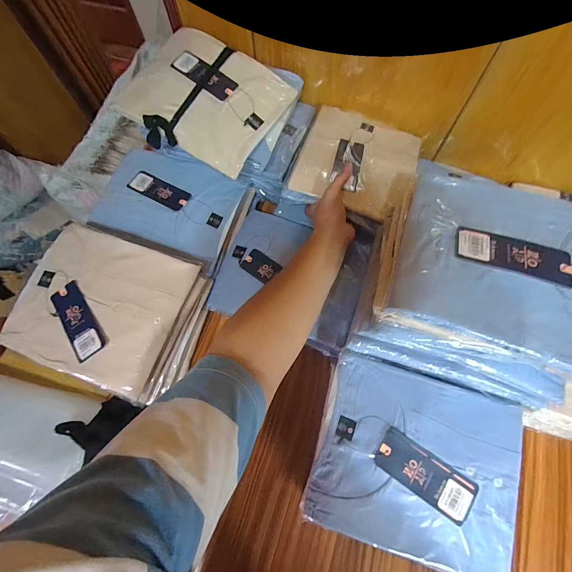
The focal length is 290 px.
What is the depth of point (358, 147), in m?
0.51
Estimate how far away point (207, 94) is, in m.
0.48
